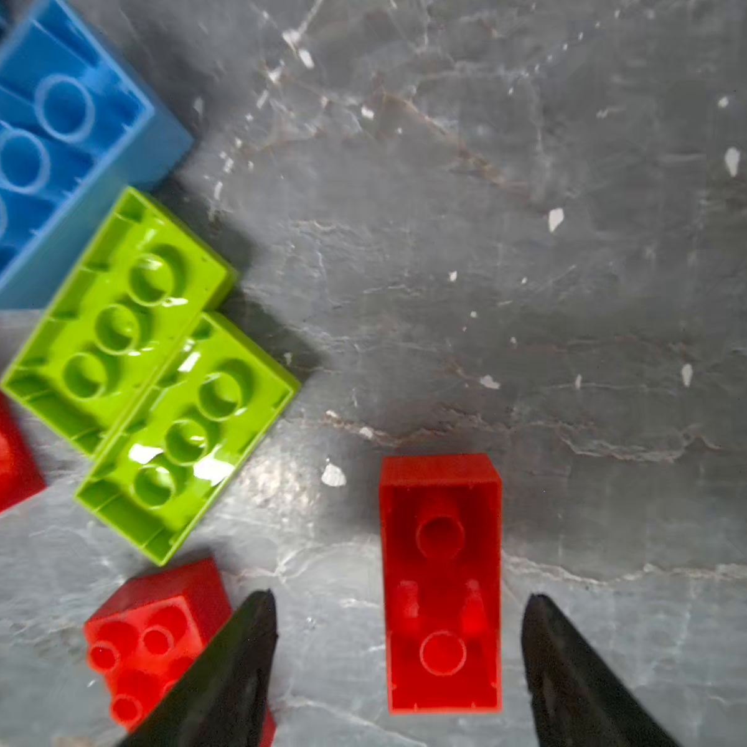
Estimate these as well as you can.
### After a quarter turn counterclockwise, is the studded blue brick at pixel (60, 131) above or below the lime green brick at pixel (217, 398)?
Below

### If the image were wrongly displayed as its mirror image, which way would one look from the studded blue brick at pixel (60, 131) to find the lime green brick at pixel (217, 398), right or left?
Left

